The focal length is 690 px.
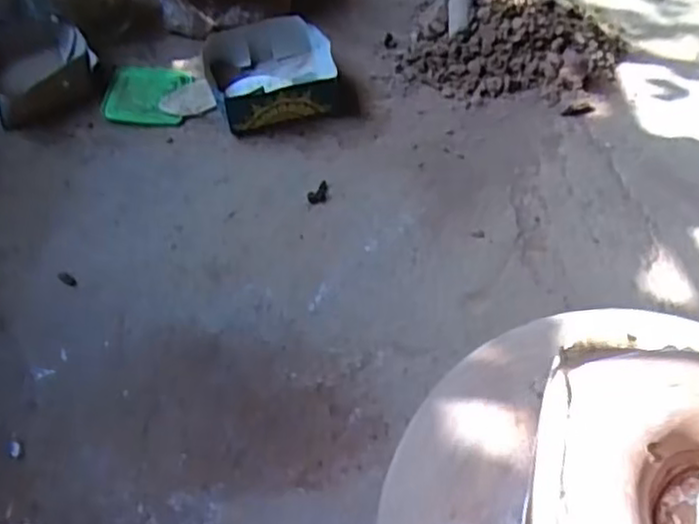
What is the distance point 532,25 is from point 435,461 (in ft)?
2.921

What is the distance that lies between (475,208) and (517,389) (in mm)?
518

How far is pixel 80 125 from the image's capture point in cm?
109.7

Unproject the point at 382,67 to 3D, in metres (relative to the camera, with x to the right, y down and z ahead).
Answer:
(0.057, -0.337, 1.201)

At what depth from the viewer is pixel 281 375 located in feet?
2.812

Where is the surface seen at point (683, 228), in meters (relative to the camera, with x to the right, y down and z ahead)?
(0.481, -0.048, 1.004)

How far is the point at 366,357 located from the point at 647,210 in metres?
0.483

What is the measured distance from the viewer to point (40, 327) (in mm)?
892

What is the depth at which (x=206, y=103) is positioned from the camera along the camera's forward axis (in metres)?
1.127

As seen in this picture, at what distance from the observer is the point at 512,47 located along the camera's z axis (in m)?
1.167

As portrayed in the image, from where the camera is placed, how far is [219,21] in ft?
3.916

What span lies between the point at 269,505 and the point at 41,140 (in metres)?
0.686

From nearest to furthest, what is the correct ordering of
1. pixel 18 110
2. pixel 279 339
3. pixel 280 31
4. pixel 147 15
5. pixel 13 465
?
pixel 13 465 → pixel 279 339 → pixel 18 110 → pixel 280 31 → pixel 147 15

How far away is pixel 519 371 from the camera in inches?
21.63

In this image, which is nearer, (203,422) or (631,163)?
(203,422)

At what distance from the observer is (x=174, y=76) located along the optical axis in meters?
1.166

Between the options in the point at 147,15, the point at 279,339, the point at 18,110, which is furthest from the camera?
the point at 147,15

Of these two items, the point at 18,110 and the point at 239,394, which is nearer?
the point at 239,394

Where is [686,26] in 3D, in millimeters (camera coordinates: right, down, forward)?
(628, -439, 1297)

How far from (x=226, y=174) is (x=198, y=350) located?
0.308 metres

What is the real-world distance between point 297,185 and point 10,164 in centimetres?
44.5

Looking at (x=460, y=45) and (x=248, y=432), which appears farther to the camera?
(x=460, y=45)

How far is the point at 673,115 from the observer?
113.6 centimetres
